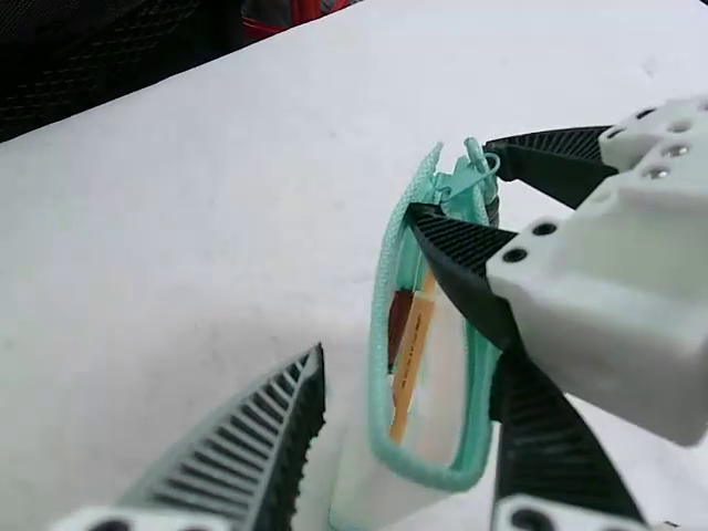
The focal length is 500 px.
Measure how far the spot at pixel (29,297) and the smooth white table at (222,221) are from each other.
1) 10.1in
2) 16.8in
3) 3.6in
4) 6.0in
4) 6.0in
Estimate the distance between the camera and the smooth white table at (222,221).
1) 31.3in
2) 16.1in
2) 16.1in
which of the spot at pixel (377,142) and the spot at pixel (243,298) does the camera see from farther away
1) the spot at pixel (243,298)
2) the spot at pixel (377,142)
2) the spot at pixel (377,142)
